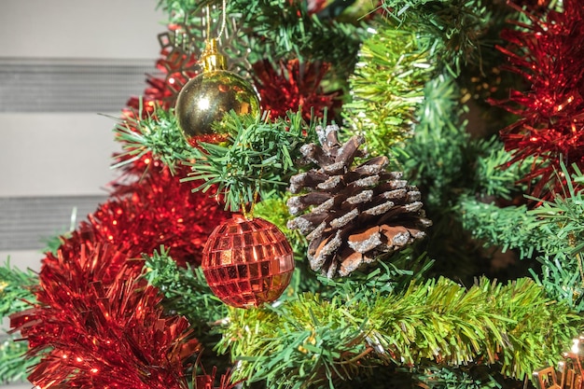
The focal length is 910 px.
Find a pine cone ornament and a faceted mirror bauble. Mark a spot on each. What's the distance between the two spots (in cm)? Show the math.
Pine cone ornament: at (353, 207), depth ≈ 56.5 cm
Faceted mirror bauble: at (247, 262), depth ≈ 56.7 cm
Difference in the image plane ≈ 7.4 cm
Depth difference = 56.7 - 56.5 = 0.2 cm
Distance = √(difference in the image plane² + depth difference²) = √(7.4² + 0.2²) = 7.4 cm
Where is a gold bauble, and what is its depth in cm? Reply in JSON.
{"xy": [213, 97], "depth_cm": 60.0}
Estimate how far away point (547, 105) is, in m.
0.606
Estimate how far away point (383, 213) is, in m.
0.567
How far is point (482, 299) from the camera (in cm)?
56.7
